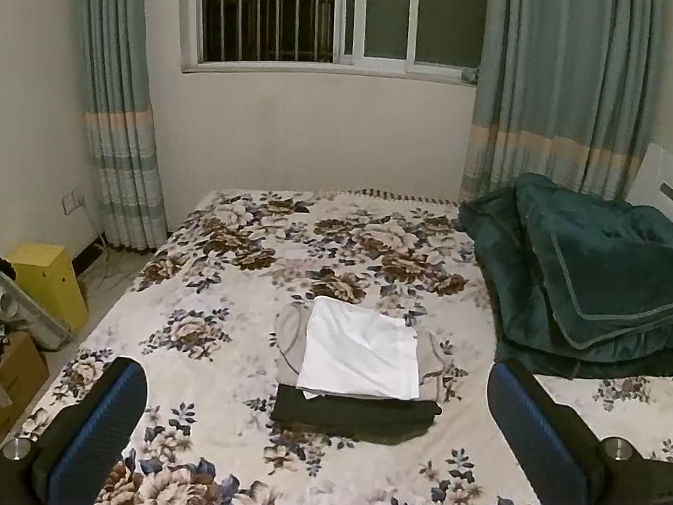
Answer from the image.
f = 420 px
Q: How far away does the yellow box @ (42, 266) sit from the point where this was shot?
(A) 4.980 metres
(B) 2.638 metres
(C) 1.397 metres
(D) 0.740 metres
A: C
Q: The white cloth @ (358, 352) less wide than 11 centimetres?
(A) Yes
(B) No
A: B
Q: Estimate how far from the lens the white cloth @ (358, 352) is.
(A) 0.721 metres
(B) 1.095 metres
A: A
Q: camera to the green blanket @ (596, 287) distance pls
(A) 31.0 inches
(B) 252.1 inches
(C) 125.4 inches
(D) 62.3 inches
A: A
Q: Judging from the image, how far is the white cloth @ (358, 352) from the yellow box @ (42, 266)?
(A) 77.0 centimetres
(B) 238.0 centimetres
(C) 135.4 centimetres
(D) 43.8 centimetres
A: C
